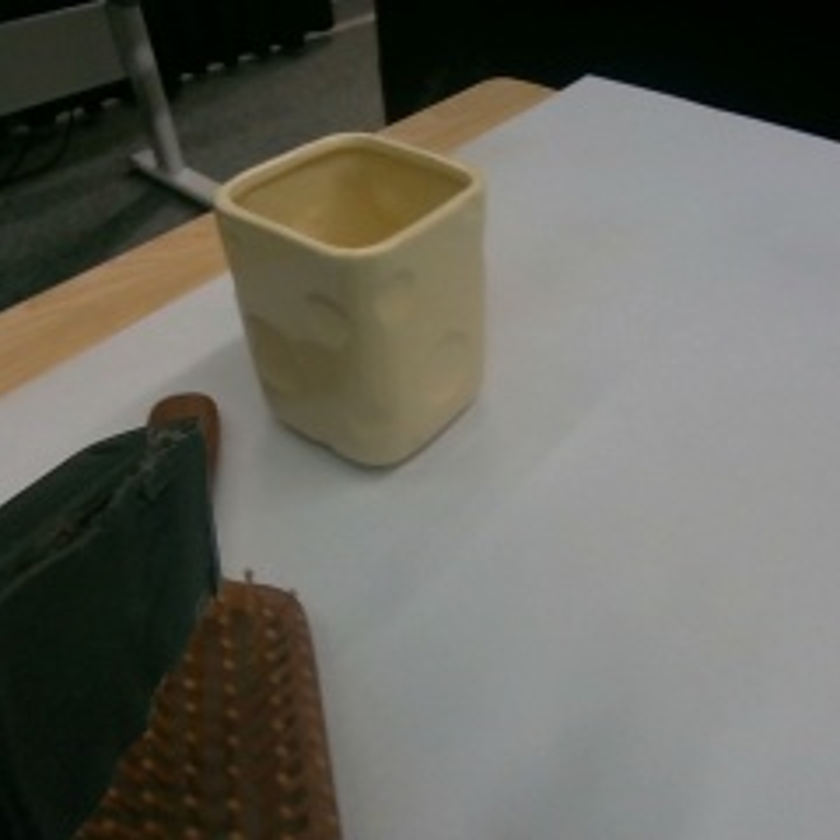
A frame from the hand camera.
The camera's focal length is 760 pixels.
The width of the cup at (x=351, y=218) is 3.8 inches.
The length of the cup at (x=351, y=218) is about 5.4 inches.
